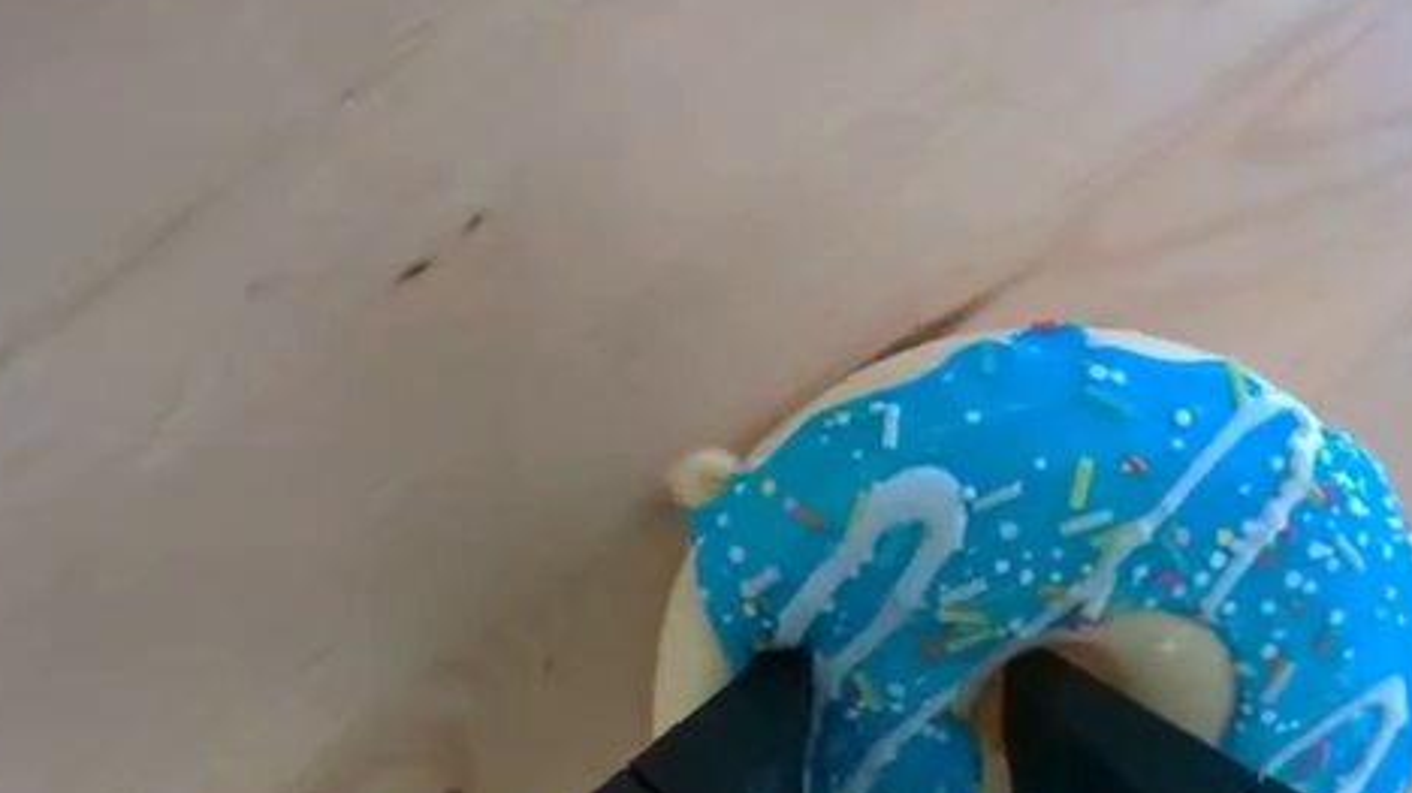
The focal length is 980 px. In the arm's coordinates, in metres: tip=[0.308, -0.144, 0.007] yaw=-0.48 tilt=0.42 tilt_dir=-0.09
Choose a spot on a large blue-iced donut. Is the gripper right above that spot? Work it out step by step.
Large blue-iced donut: pixel (1078, 661)
Going straight down, the gripper lands at: (874, 688)
Offset right in the image ~ 0.015 m
Offset up in the image ~ 0.007 m
Image right, in the arm's axes = (cos(yaw), sin(yaw)) = (cos(-0.48), sin(-0.48)) = (0.887, -0.462)
Image up, in the arm's axes = (-sin(yaw), cos(yaw)) = (0.462, 0.887)
Move = offset right * image right + offset up * image up = 0.015 * (0.887, -0.462) + 0.007 * (0.462, 0.887) = (0.017, -0.001) m
New position = tip + move = (0.308, -0.144) + (0.017, -0.001) = (0.325, -0.145) m
Distance to move = sqrt(0.017**2 + (-0.001)**2) = 0.017 m
Lined up (within 0.02 m)? 0.017 < 0.02, so yes
